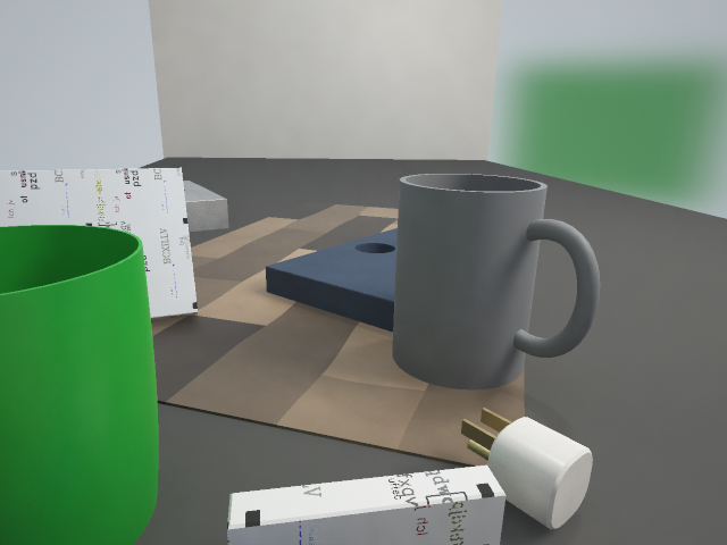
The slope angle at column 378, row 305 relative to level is 90°.
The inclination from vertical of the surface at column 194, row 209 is 0°.
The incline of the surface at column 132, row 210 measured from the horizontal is 62°.
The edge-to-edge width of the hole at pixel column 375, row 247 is 37 millimeters.
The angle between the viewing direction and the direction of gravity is 72°.
